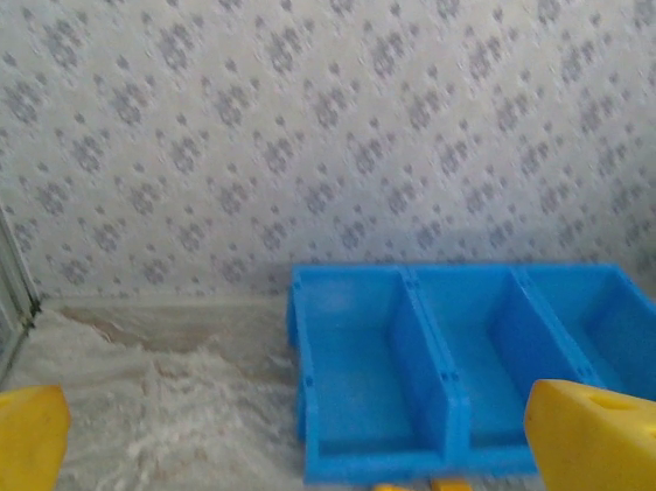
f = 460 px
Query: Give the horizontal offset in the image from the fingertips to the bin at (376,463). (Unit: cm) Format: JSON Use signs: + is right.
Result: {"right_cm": 8.3}
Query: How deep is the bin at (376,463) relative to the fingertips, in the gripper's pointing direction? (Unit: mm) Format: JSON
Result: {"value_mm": 242}
